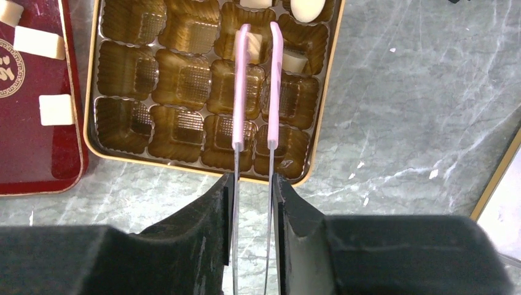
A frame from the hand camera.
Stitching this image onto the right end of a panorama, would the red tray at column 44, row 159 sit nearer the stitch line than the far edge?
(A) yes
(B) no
(A) yes
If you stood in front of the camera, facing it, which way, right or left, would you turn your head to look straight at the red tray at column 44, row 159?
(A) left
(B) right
(B) right
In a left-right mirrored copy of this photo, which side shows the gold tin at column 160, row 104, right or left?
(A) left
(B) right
(B) right
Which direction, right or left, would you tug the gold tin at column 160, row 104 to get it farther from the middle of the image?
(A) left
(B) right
(A) left
